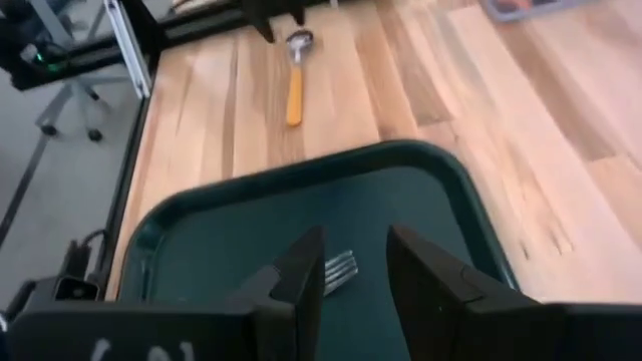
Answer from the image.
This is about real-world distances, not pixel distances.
Can you estimate how far pixel (473,201) is from pixel (448,87)? -> 0.161 metres
Which is closest to the camera between pixel (473,201) and pixel (448,87)? -> pixel (473,201)
Does pixel (94,248) appear closer to the camera than pixel (278,250) in this picture? Yes or no? -> no
Tell me the distance between pixel (278,250) and pixel (64,219). -> 1.673 metres
Report the point-to-point distance between pixel (233,265) and pixel (531,114). -> 0.344 metres
Give me the range from the camera to pixel (64,219). -> 1.510 metres
what is distance of pixel (531,114) to the camera -> 0.339 metres
